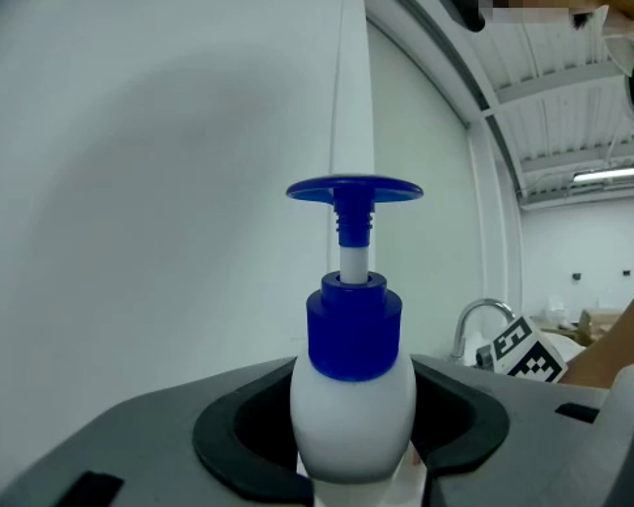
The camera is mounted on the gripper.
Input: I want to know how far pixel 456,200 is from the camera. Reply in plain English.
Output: Looking through the camera, pixel 456,200 is about 982 millimetres away.
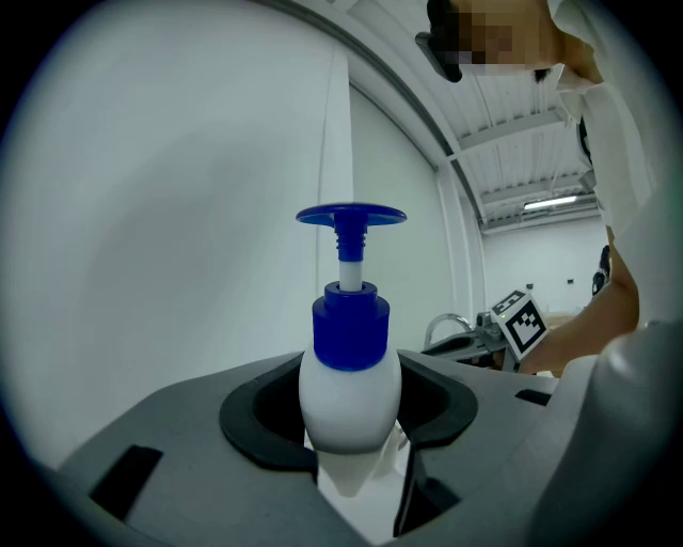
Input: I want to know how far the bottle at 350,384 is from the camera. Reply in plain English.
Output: Looking through the camera, the bottle at 350,384 is about 63 millimetres away.
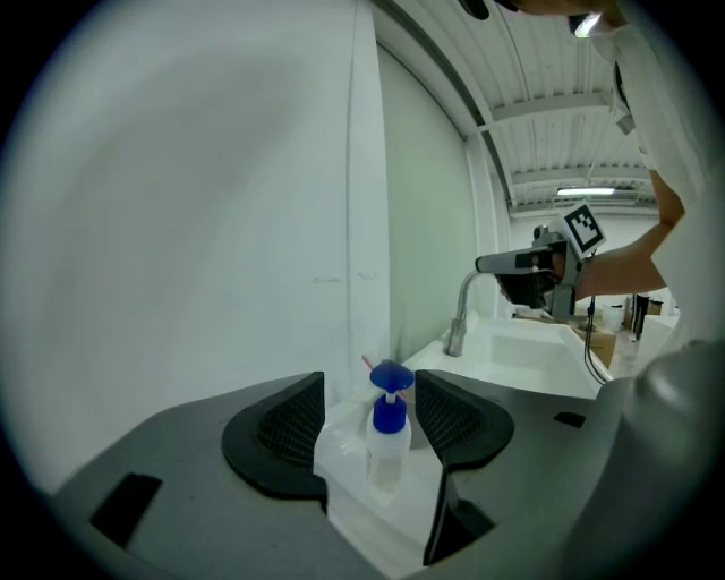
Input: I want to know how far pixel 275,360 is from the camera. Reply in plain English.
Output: Looking through the camera, pixel 275,360 is about 185 millimetres away.
